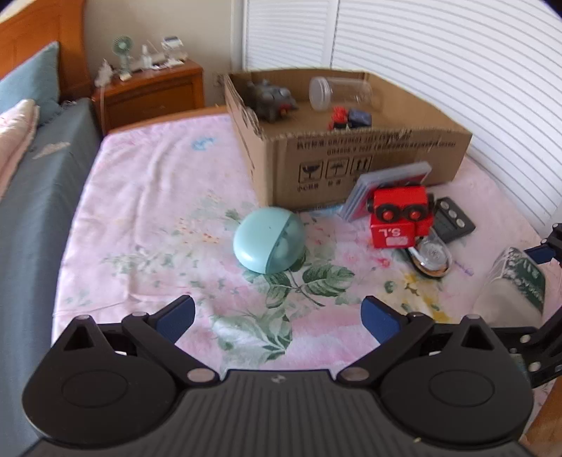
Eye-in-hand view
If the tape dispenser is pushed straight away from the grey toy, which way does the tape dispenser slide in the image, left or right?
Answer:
right
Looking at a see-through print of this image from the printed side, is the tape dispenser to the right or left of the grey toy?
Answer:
right
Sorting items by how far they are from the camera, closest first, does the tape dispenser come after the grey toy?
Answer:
no
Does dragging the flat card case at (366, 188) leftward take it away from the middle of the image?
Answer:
no
